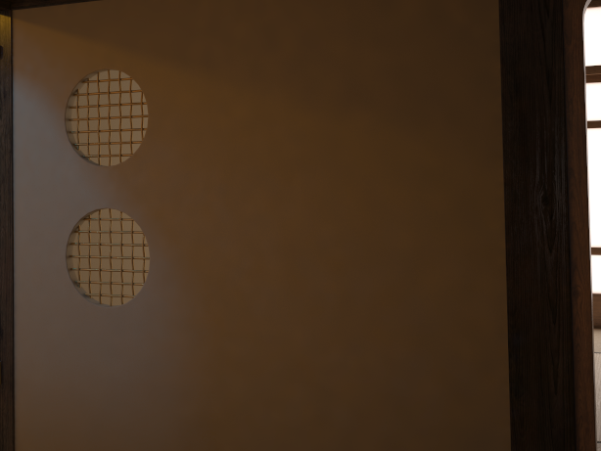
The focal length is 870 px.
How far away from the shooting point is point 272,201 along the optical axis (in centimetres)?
340

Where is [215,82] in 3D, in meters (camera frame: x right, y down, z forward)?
(-0.34, -0.58, 3.46)

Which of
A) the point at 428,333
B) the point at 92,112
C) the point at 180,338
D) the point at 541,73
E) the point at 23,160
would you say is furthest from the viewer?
the point at 92,112

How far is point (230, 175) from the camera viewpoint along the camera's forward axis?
3.46 m

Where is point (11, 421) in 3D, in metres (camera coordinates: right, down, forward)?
(-1.29, 0.87, 3.90)

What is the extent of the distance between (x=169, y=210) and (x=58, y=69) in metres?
0.83

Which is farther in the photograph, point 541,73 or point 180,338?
point 180,338

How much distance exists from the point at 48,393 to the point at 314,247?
4.63 ft

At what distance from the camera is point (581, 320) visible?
3.03 metres

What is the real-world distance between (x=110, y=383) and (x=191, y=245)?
0.71 meters

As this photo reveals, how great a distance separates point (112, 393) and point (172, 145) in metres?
1.09

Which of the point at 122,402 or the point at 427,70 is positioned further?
the point at 122,402

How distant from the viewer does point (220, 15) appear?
11.3 ft

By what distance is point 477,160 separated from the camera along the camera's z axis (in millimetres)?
3118

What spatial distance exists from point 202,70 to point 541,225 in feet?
4.74

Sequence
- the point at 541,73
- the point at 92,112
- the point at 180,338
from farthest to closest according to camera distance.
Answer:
the point at 92,112
the point at 180,338
the point at 541,73

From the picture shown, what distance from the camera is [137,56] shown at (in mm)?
3583

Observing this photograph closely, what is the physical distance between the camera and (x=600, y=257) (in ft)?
35.8

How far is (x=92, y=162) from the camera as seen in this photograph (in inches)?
146

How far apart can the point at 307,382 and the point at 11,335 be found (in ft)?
4.61

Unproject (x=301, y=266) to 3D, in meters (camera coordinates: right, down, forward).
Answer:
(0.00, 0.16, 3.38)

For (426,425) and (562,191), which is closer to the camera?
(562,191)

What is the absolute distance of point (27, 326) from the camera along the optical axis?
3852mm
